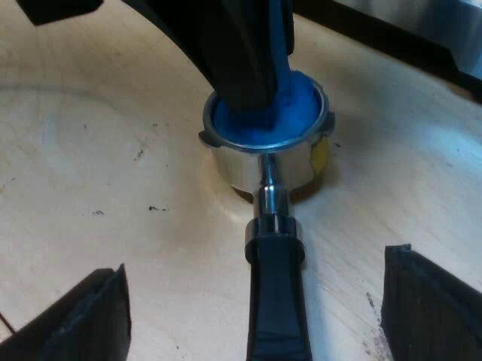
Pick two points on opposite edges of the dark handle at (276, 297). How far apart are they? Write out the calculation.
Physical span ≈ 2.0 cm
Edges: (251, 298), (303, 297)
Span in pixels = √((303 - 251)² + (298 - 297)²) = 52 px
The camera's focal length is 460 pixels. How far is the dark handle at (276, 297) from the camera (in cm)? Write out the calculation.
Distance from the camera = focal length × physical span / span in pixels = 460 × 2.0 / 52 = 17.7 cm
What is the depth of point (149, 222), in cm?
22.8
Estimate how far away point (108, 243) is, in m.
0.222
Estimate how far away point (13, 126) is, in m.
0.271
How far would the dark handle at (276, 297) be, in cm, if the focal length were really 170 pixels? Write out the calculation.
Distance from the camera = focal length × physical span / span in pixels = 170 × 2.0 / 52 = 6.5 cm
